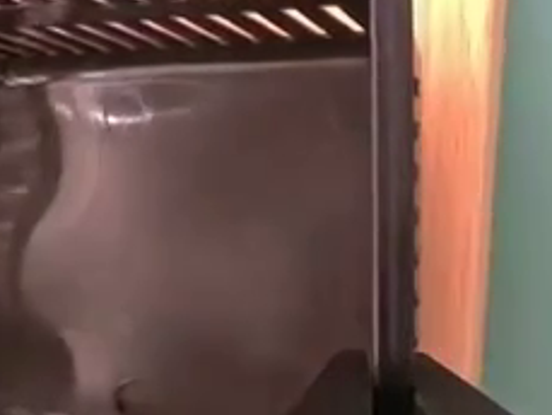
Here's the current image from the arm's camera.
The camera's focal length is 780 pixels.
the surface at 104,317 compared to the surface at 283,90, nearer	surface at 283,90
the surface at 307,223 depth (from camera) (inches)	6.4
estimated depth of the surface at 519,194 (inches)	7.4
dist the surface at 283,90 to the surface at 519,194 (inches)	2.6
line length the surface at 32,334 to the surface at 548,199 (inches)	5.2
